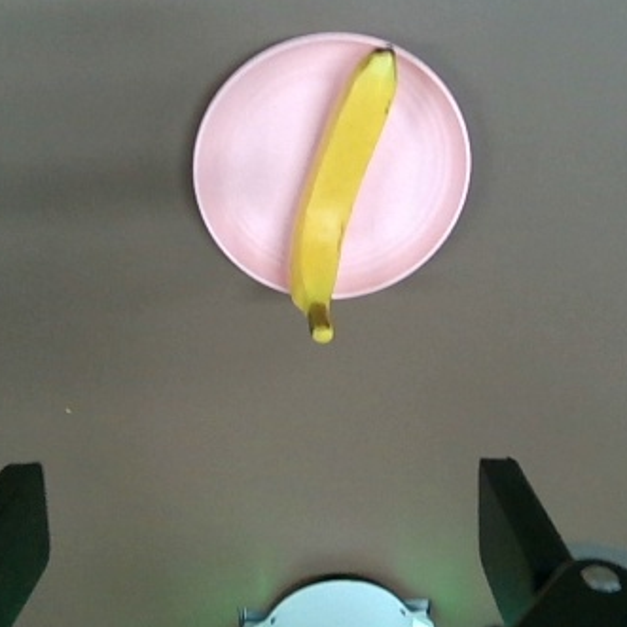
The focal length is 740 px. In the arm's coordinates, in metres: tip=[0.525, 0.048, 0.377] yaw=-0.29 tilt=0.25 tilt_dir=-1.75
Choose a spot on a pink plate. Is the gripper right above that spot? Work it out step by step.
Pink plate: pixel (262, 125)
Going straight down, the gripper lands at: (274, 96)
Offset right in the image ≈ -0.009 m
Offset up in the image ≈ -0.022 m
Image right, in the arm's axes = (cos(yaw), sin(yaw)) = (cos(-0.29), sin(-0.29)) = (0.958, -0.286)
Image up, in the arm's axes = (-sin(yaw), cos(yaw)) = (0.286, 0.958)
Move = offset right · image right + offset up · image up = -0.009 · (0.958, -0.286) + (-0.022) · (0.286, 0.958) = (-0.015, -0.019) m
Goal = tip + move = (0.525, 0.048) + (-0.015, -0.019) = (0.510, 0.029) m
Distance to move = √((-0.015)² + (-0.019)²) = 0.024 m
Lined up (within 0.02 m)? 0.024 ≥ 0.02, so no
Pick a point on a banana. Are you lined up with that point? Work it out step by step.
Banana: pixel (358, 112)
Going straight down, the gripper lands at: (274, 96)
Offset right in the image ≈ 0.056 m
Offset up in the image ≈ -0.006 m
Image right, in the arm's axes = (cos(yaw), sin(yaw)) = (cos(-0.29), sin(-0.29)) = (0.958, -0.286)
Image up, in the arm's axes = (-sin(yaw), cos(yaw)) = (0.286, 0.958)
Move = offset right · image right + offset up · image up = 0.056 · (0.958, -0.286) + (-0.006) · (0.286, 0.958) = (0.052, -0.022) m
Goal = tip + move = (0.525, 0.048) + (0.052, -0.022) = (0.577, 0.026) m
Distance to move = √(0.052² + (-0.022)²) = 0.056 m
Lined up (within 0.02 m)? 0.056 ≥ 0.02, so no
